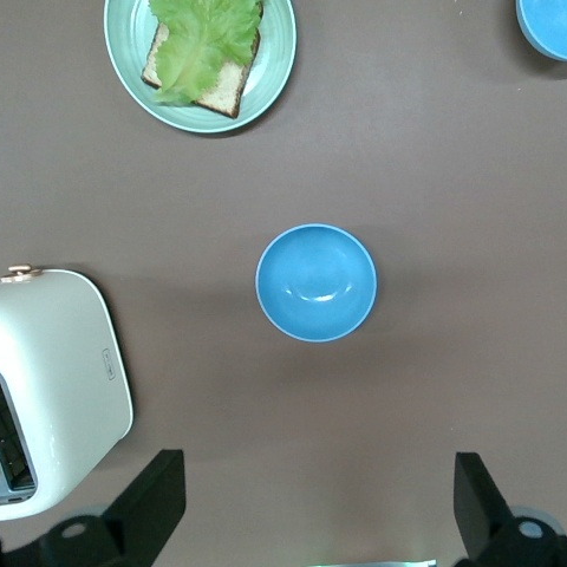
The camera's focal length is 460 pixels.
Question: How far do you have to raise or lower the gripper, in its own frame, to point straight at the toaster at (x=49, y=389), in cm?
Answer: down by 5.7

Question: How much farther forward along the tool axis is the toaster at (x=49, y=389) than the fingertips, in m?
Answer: 0.263

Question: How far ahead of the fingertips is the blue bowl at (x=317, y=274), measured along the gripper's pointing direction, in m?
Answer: 0.389

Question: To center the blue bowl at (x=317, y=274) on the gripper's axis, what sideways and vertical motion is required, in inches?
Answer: left by 1.2 and up by 1.8

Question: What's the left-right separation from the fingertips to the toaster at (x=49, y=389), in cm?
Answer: left by 27.7

